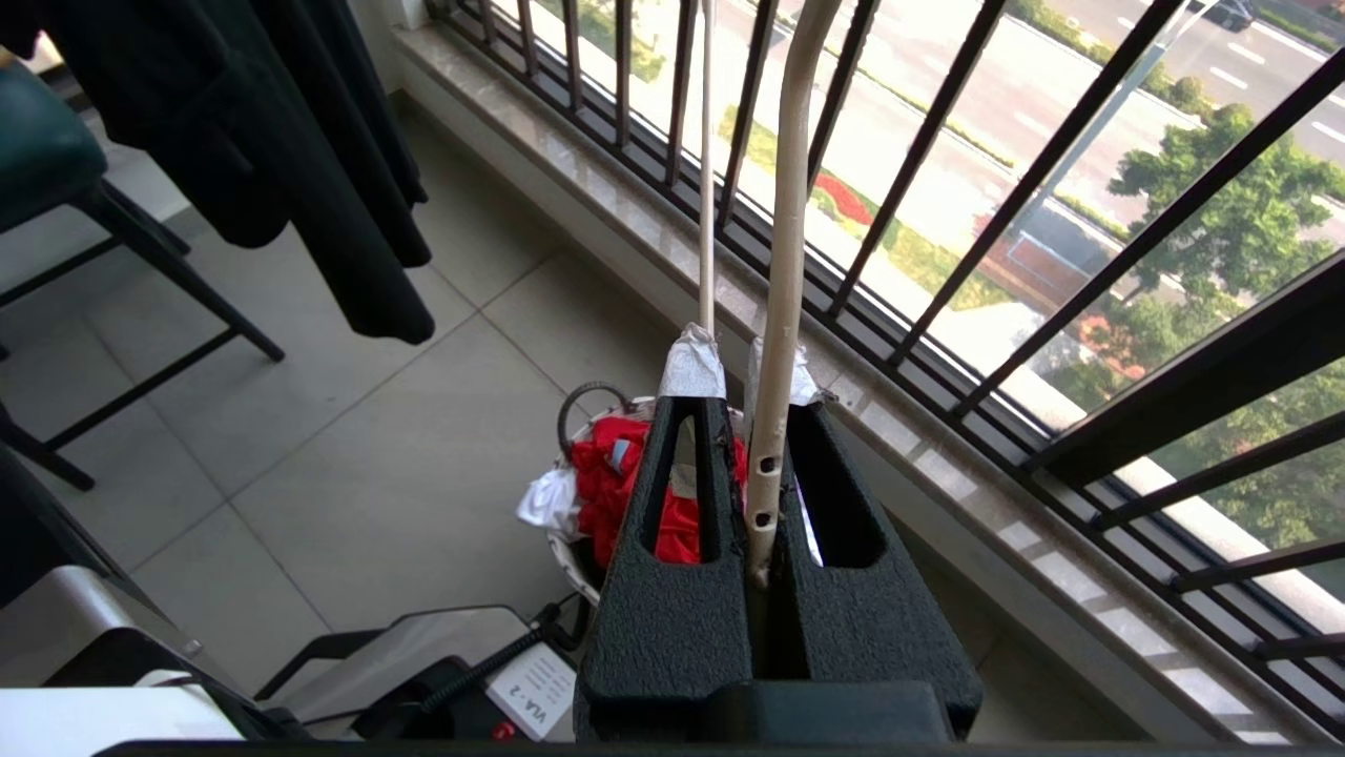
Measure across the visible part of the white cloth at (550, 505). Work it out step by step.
Real span: about 8.7 cm
Endpoints: (517, 508), (579, 504)
Apparent span = sqrt((579 - 517)^2 + (508 - 504)^2) = 62 px
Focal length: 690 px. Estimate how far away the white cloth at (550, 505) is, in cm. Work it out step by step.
Distance from the camera = focal length * real span / apparent span = 690 * 8.7 / 62 = 96.8 cm
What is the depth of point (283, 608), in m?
1.188
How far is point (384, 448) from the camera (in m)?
1.320
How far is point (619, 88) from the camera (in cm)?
115.2
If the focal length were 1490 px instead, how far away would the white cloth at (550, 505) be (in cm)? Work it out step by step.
Distance from the camera = focal length * real span / apparent span = 1490 * 8.7 / 62 = 209.1 cm
